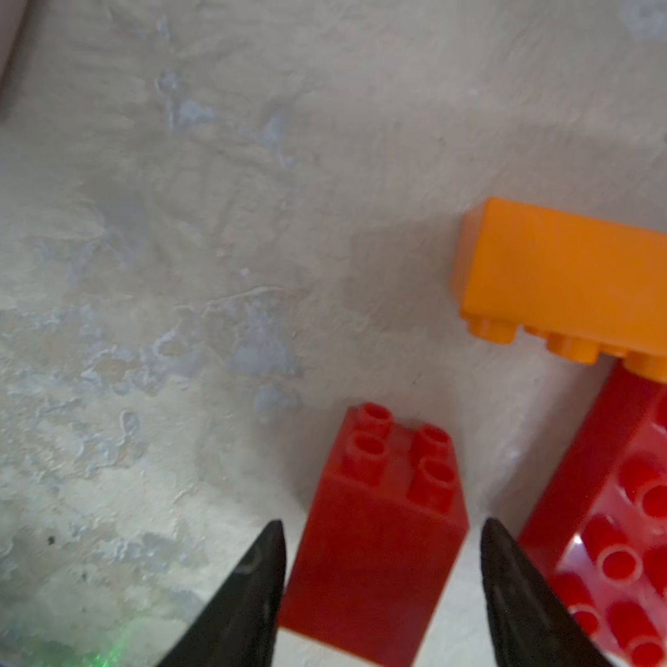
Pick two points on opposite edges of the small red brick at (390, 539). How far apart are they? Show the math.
Physical size: about 3.2 cm
Edges: (311, 509), (453, 564)
Size in the image = sqrt((453 - 311)^2 + (564 - 509)^2) = 152 px
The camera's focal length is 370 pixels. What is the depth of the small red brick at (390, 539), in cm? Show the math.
Distance = focal length * physical size / size in the image = 370 * 3.2 / 152 = 7.8 cm
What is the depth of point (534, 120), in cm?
8.9
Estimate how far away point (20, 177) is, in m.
0.10
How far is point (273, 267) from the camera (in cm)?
10.0
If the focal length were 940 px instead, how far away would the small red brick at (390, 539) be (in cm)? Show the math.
Distance = focal length * physical size / size in the image = 940 * 3.2 / 152 = 19.8 cm
